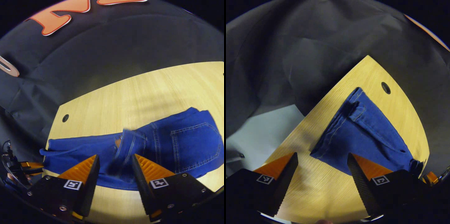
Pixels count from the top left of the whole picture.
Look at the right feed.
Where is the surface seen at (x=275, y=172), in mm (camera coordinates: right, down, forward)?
(-60, 70, 67)

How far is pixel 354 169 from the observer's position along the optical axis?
4.44 inches

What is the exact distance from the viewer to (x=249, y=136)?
1.933ft

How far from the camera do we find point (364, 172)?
85 mm

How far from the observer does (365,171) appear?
0.088 meters

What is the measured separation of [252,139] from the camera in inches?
23.63

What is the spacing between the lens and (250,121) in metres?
0.624

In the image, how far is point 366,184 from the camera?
0.065m

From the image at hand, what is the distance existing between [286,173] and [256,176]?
0.036 metres

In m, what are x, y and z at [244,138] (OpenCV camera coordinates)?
(-0.813, 0.269, 0.566)

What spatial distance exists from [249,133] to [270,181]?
2.995 feet

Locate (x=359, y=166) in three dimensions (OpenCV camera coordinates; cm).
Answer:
(2.8, 7.4, 10.4)

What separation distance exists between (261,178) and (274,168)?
27mm

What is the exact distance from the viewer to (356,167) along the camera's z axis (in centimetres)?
10.7

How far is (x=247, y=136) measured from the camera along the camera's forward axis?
0.583 m
